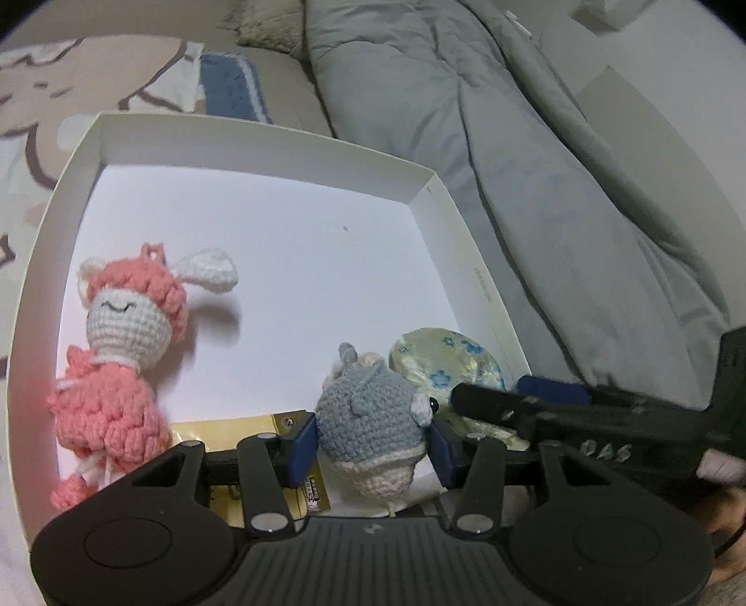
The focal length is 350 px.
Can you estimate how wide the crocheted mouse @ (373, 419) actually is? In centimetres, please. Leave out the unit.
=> 4.7
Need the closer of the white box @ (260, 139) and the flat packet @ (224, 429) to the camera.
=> flat packet
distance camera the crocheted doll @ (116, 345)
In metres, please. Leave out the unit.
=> 0.117
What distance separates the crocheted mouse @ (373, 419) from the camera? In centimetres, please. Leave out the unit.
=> 12.7
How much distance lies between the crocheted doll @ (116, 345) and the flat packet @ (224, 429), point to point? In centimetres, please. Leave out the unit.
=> 6.2
